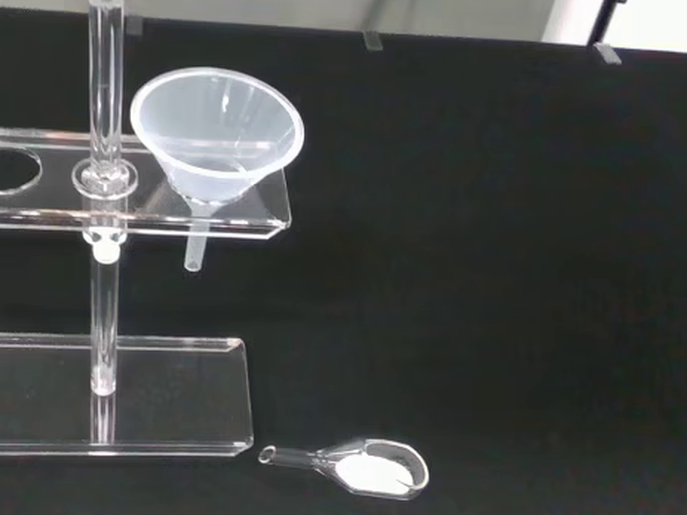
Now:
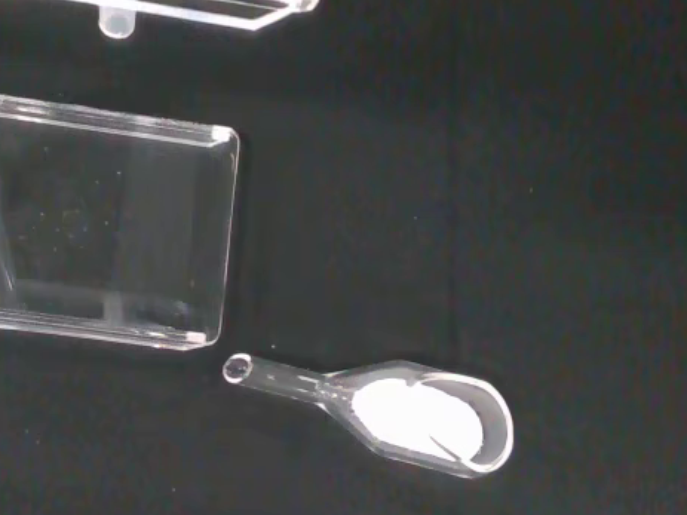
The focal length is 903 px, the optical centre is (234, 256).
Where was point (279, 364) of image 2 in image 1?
[290, 449]
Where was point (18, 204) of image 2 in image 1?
[127, 389]
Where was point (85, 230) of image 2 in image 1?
[165, 398]
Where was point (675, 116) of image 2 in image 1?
[488, 307]
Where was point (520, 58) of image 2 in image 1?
[393, 287]
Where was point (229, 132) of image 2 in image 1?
[237, 341]
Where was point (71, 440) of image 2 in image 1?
[179, 504]
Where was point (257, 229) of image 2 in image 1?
[262, 387]
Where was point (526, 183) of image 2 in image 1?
[410, 349]
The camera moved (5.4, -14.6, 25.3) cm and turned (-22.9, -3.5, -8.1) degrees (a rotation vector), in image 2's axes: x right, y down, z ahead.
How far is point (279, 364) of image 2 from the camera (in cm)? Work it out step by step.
In image 1: (290, 449)
Lens distortion: small
With the camera's turn undone = (290, 449) rotated by (22.9, 3.5, 8.1) degrees = (344, 94)
Parallax in y = 94 - 364 = -270 px
Pixels from centre = 94 - 256 = -162 px
Depth = (focal length × move down - pixels from centre × move ahead) / parallax = (903 × (-14.6) - (-162) × 25.3) / (-270) = (-13183.8 - (-4098.6)) / (-270) = -9085.2 / (-270) = 33.6 cm
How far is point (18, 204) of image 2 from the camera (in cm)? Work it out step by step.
In image 1: (127, 389)
Lens distortion: small
With the camera's turn undone = (127, 389) rotated by (22.9, 3.5, 8.1) degrees = (189, 10)
Parallax in y = 10 - 204 = -194 px
Pixels from centre = 10 - 256 = -246 px
Depth = (focal length × move down - pixels from centre × move ahead) / parallax = (903 × (-14.6) - (-246) × 25.3) / (-194) = (-13183.8 - (-6223.8)) / (-194) = -6960 / (-194) = 35.9 cm
